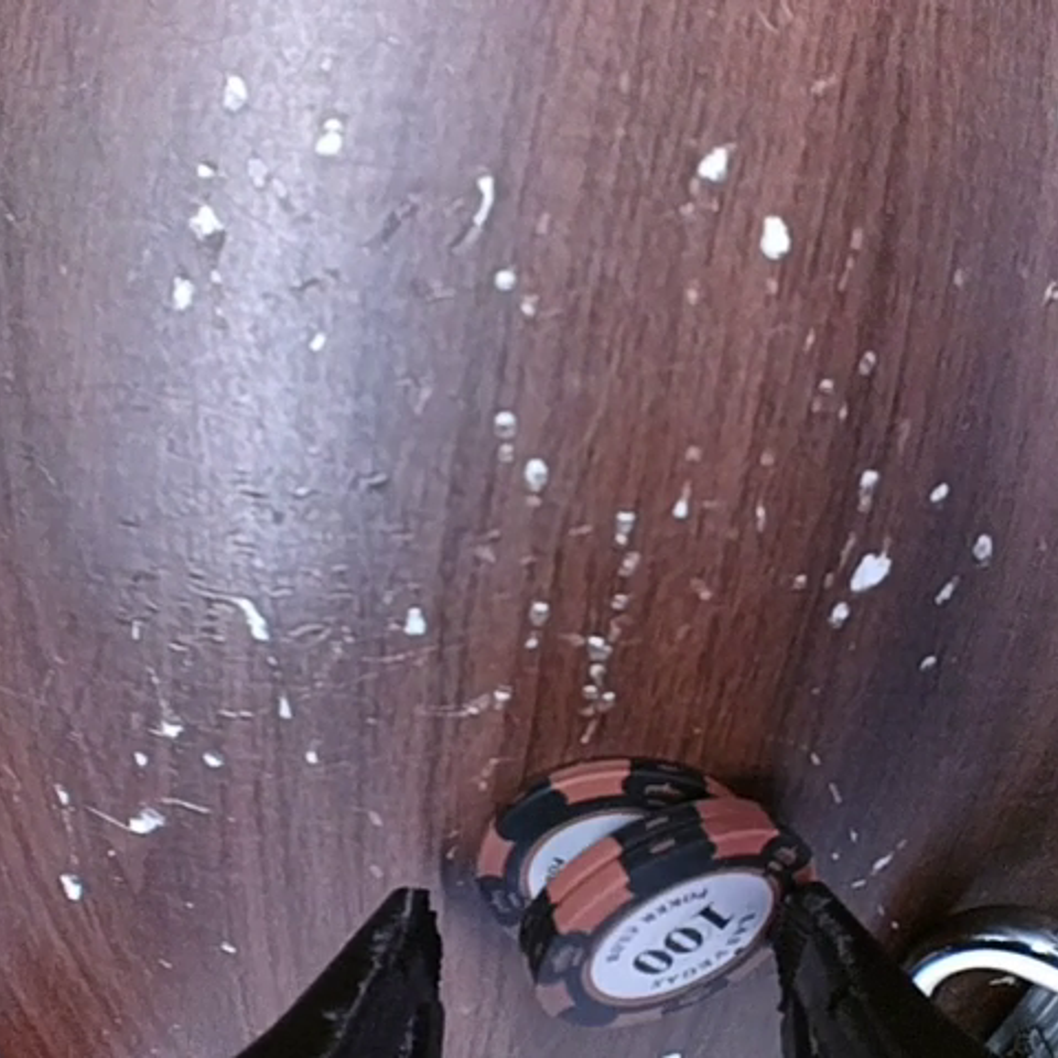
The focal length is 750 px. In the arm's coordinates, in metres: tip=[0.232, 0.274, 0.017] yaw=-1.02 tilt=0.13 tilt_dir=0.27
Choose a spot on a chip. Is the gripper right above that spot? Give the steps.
Chip: at (583, 803)
Spot straight below the gripper: (609, 924)
Error right in the image ≈ -0.003 m
Error up in the image ≈ 0.018 m
Image right, in the arm's axes = (cos(yaw), sin(yaw)) = (cos(-1.02), sin(-1.02)) = (0.523, -0.852)
Image up, in the arm's axes = (-sin(yaw), cos(yaw)) = (0.852, 0.523)
Move = error right × image right + error up × image up = -0.003 × (0.523, -0.852) + 0.018 × (0.852, 0.523) = (0.014, 0.012) m
Target = tip + move = (0.232, 0.274) + (0.014, 0.012) = (0.246, 0.286) m
Distance to move = √(0.014² + 0.012²) = 0.018 m
Lined up (within 0.02 m)? 0.018 < 0.02, so yes
